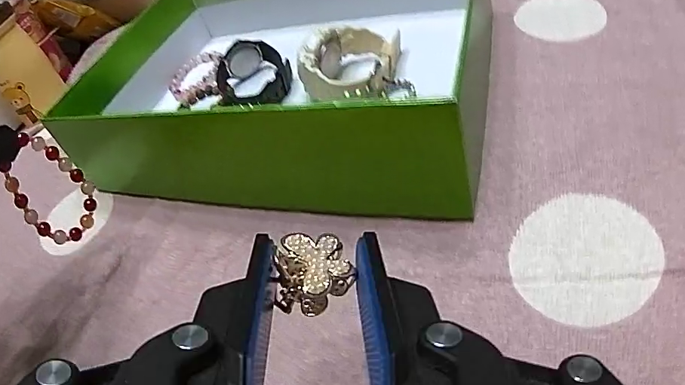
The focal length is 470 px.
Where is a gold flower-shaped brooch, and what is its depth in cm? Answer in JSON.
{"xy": [314, 270], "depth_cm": 11.6}
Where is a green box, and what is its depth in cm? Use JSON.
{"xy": [265, 161], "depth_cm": 22.5}
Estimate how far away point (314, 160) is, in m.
0.212
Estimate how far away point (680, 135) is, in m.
0.195
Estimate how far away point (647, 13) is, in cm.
27.7
